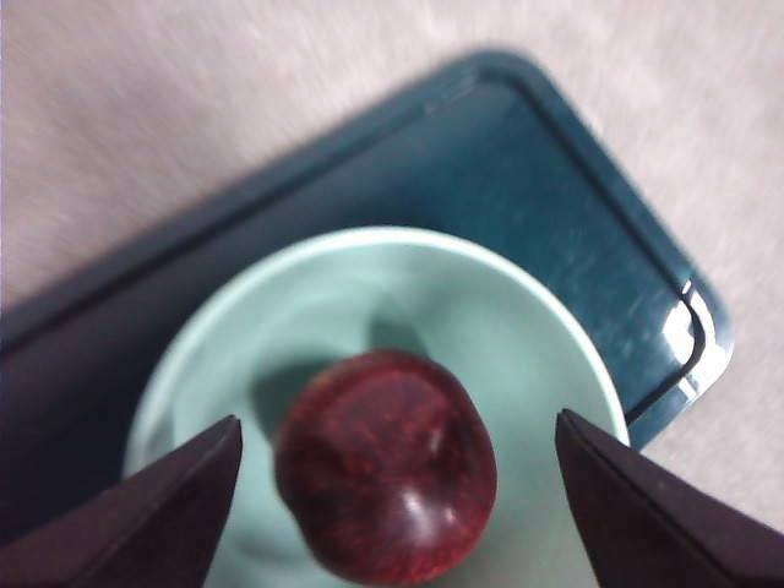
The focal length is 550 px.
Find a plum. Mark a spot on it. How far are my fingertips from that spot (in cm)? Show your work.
Where the fingertips would meet: at (405, 428), depth: about 12.3 cm
Plum: at (388, 463), depth: about 13.2 cm
Forward = object depth - fingertip depth = 13.2 - 12.3 = 0.9 cm
Right of the fingertips: about -0.4 cm
Down from the fingertips: about 1.1 cm
Straight-line distance = sqrt(forward^2 + right^2 + down^2) = sqrt(0.9^2 + (-0.4)^2 + 1.1^2) = 1.5 cm
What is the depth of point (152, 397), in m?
0.129
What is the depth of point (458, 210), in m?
0.218
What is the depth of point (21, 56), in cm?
19.9
